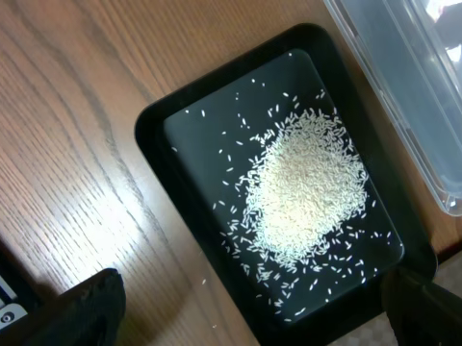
Could you work out how far sideways the hand needs to shift to line up with the black tray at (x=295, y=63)? Answer: Right by 4.2 centimeters.
Tell me how much farther the gripper must advance to line up with the black tray. Answer: About 24.5 centimeters.
In camera terms, does the TCP go up or down to point at the black tray? Answer: Up.
